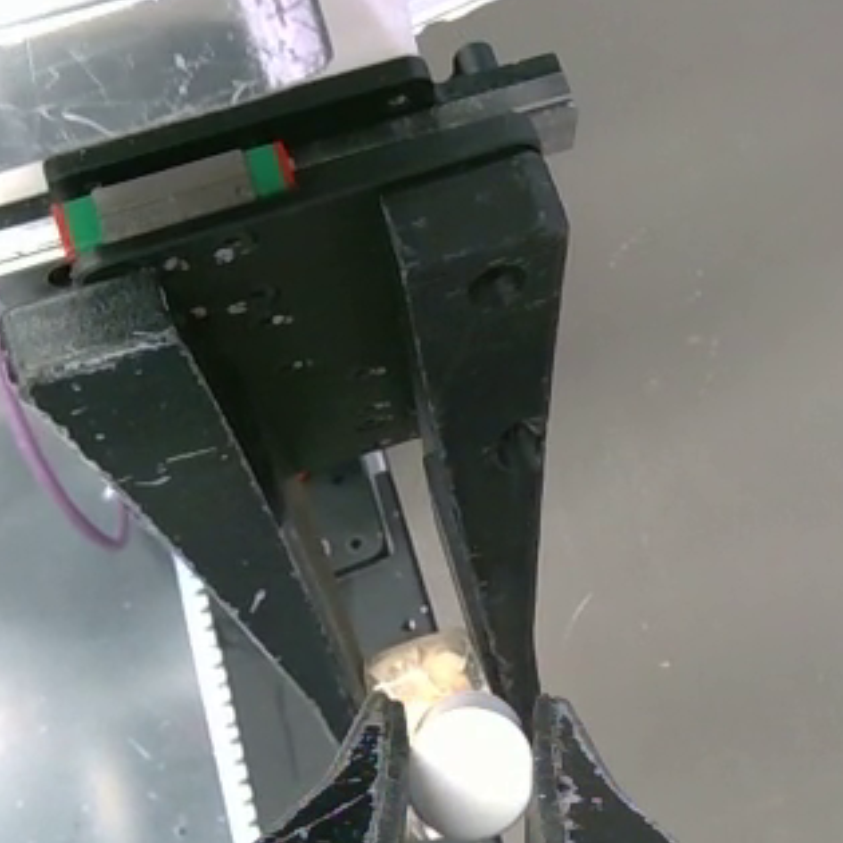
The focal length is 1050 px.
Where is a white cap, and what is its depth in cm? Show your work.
Location: (469, 742)
Opposite edges: (413, 765), (531, 765)
Size in the image = 531 - 413 = 118 px
Actual size ≈ 1.4 cm
Depth = focal length · actual size / size in the image = 1050 · 1.4 / 118 = 12.5 cm
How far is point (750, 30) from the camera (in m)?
0.604
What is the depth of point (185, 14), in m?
0.077
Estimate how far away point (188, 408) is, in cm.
13.6
